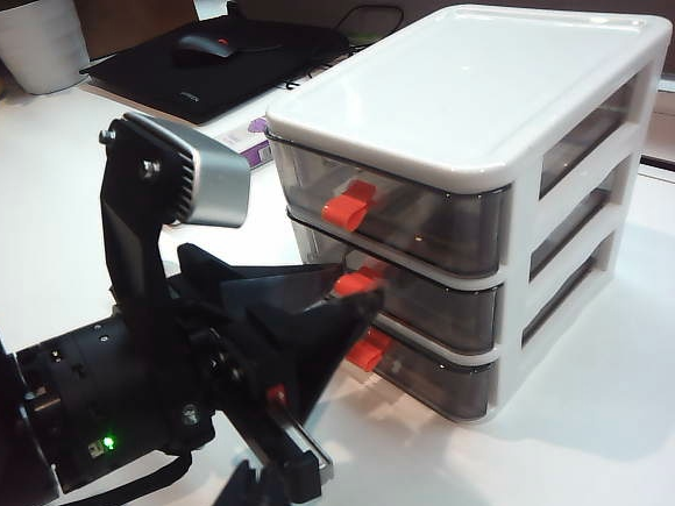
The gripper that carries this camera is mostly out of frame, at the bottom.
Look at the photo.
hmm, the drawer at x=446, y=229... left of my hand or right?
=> Right.
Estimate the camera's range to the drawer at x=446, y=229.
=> 214 mm.
